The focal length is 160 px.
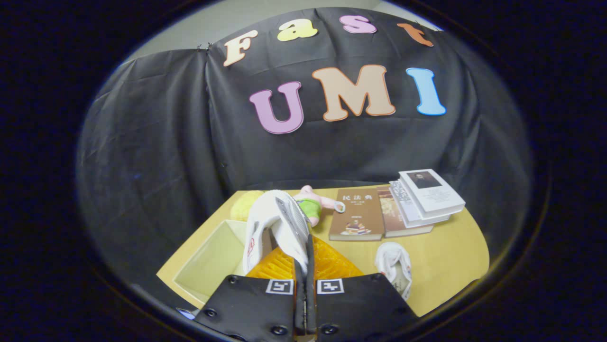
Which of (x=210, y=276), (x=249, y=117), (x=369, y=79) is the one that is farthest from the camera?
(x=249, y=117)

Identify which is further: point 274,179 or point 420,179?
point 274,179

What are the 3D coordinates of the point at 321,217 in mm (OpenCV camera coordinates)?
(54, 179, 582)

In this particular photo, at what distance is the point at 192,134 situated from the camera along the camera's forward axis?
0.750m

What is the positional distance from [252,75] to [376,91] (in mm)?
704

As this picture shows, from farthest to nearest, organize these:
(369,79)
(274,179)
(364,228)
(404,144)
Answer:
(274,179) > (404,144) > (369,79) > (364,228)

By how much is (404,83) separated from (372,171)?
0.577 m

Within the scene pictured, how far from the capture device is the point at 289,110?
757 millimetres

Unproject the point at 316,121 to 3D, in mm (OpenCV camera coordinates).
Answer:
(47, -326, 755)

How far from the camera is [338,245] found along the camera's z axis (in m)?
0.433

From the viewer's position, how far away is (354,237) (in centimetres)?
42.3

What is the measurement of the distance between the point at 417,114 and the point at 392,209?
21.50 inches

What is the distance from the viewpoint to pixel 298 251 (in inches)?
3.93

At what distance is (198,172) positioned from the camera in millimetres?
820

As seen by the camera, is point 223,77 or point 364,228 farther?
point 223,77

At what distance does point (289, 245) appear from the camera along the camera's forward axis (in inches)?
4.11

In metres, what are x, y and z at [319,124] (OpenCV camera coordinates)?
(0.062, -0.311, 0.758)

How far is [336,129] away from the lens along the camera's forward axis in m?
0.749

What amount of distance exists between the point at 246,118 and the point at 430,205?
3.322 feet

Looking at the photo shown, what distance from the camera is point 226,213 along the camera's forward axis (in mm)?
698

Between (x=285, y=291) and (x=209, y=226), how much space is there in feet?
2.418

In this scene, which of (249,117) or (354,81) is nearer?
(354,81)

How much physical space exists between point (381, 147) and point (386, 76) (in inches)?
17.01
